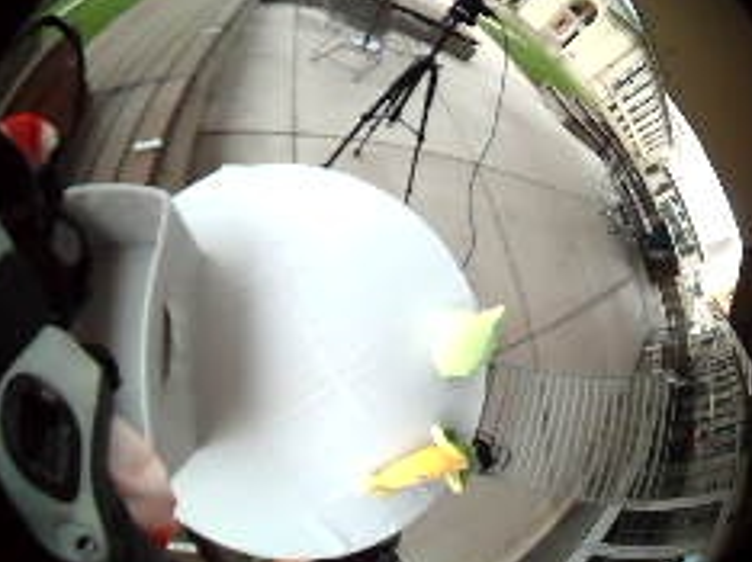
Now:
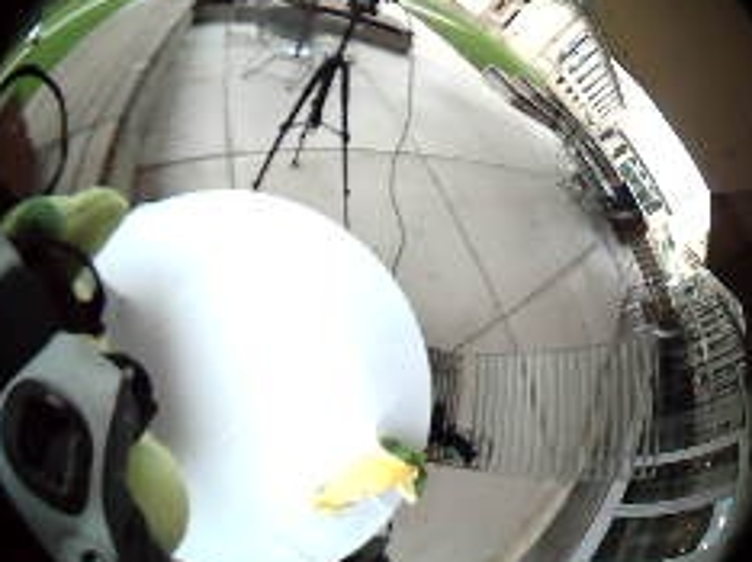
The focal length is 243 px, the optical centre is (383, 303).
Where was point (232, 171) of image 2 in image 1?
[296, 151]
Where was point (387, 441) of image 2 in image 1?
[447, 431]
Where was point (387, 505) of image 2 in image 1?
[431, 494]
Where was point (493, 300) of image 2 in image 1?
[524, 318]
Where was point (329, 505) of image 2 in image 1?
[383, 488]
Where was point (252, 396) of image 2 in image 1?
[329, 372]
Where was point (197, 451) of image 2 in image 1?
[258, 425]
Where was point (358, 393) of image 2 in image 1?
[424, 383]
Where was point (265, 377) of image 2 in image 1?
[344, 355]
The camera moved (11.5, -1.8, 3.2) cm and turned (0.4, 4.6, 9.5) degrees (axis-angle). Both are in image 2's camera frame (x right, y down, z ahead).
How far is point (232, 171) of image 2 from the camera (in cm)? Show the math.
In image 1: (296, 151)
Lens distortion: too large to triangulate
Depth ≈ 125.8 cm
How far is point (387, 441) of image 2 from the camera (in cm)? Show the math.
In image 1: (447, 431)
Lens distortion: too large to triangulate
Depth ≈ 42.5 cm
